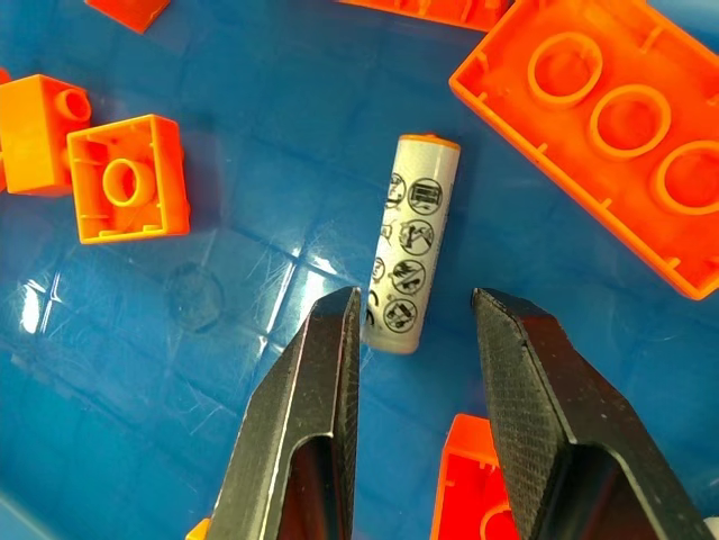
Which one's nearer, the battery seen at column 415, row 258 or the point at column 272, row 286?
The battery seen at column 415, row 258.
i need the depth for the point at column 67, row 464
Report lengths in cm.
Approximately 15.0 cm.
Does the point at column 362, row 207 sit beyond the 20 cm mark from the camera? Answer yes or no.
No.
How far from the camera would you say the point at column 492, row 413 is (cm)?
Approximately 8.5 cm.
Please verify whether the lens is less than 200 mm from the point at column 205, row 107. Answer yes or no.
Yes.
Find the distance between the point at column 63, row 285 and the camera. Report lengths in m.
Approximately 0.148 m.
